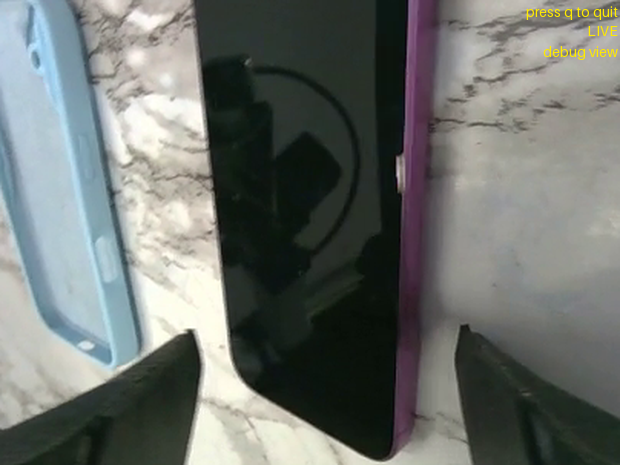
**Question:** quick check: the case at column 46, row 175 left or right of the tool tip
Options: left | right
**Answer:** left

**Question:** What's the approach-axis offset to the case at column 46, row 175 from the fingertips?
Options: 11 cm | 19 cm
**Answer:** 11 cm

